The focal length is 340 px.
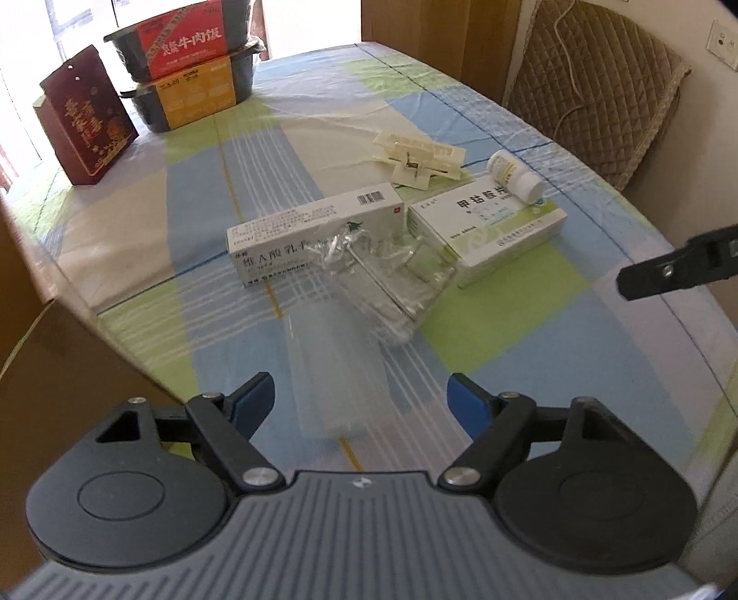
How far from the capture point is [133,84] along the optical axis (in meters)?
0.308

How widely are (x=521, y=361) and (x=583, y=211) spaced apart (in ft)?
0.642

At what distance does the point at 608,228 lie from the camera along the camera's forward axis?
27.8 centimetres

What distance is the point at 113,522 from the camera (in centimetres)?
3.8

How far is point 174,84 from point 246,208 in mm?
228

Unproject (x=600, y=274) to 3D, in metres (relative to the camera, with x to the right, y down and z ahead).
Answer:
(0.207, -0.017, 0.245)

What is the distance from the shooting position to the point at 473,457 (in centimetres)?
6.6

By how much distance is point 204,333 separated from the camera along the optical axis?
0.716ft

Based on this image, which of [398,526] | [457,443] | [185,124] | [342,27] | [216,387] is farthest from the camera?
[342,27]

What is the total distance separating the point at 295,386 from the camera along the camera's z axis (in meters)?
0.196

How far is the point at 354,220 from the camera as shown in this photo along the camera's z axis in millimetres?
231

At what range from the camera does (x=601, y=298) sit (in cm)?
23.1

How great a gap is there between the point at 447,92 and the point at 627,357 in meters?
0.418

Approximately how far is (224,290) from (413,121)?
0.295 metres

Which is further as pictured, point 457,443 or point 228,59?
point 228,59

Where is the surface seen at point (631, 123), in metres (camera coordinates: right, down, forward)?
(0.591, -0.372, 0.507)

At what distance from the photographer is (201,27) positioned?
0.911 ft

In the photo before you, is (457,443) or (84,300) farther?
(84,300)

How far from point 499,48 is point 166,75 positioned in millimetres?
866

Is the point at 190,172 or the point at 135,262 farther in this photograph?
the point at 190,172

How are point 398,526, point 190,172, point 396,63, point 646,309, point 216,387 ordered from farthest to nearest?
point 396,63 > point 190,172 > point 646,309 > point 216,387 > point 398,526

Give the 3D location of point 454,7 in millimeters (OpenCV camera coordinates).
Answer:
(218, -677, 578)

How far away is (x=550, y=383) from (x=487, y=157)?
25.1 centimetres
